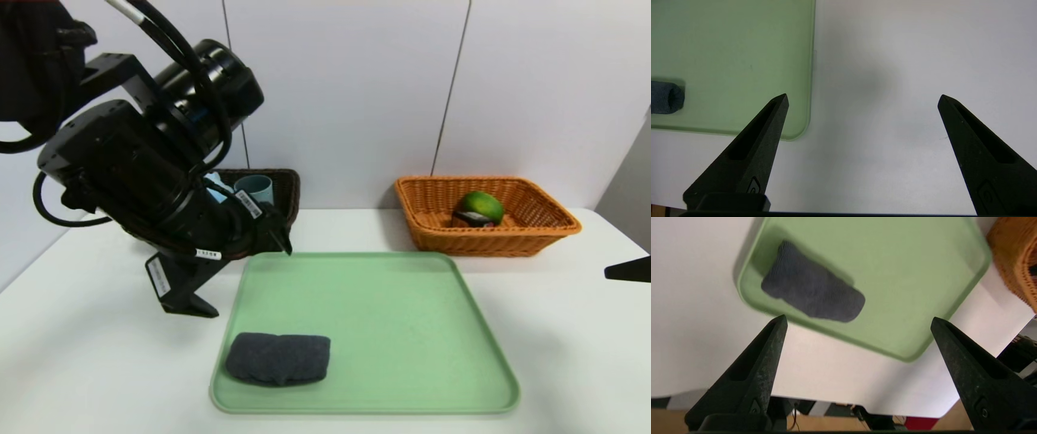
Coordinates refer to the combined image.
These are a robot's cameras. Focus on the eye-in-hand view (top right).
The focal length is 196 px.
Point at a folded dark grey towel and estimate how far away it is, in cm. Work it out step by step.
Pixel: (665, 97)
Endpoints: (667, 82), (667, 114)
Apparent size = 114 − 82 = 32 px
True size ≈ 5.2 cm
Distance from the camera = focal length × true size / apparent size = 196 × 5.2 / 32 = 31.9 cm
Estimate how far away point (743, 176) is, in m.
0.07
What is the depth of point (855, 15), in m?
0.29
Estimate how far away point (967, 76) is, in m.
0.26
